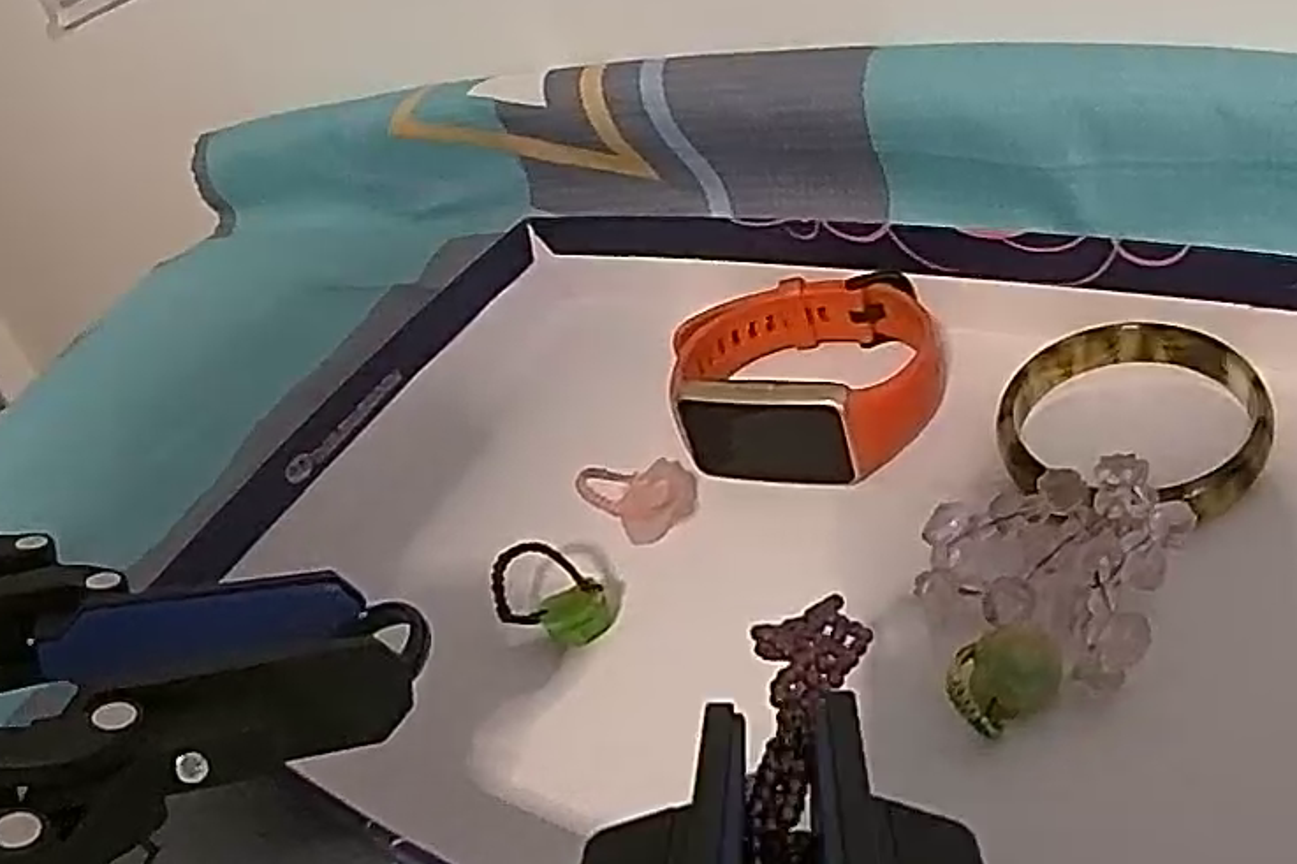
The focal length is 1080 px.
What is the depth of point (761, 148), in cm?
36.2
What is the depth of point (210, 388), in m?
0.38
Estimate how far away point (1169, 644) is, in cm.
19.0
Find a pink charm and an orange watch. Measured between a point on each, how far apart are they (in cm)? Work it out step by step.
Pink charm: pixel (659, 495), depth ≈ 24.8 cm
Orange watch: pixel (757, 432), depth ≈ 24.3 cm
Difference across the image ≈ 2.7 cm
Depth difference = 24.8 - 24.3 = 0.5 cm
Straight-line distance = sqrt(difference across the image^2 + depth difference^2) = sqrt(2.7^2 + 0.5^2) = 2.7 cm
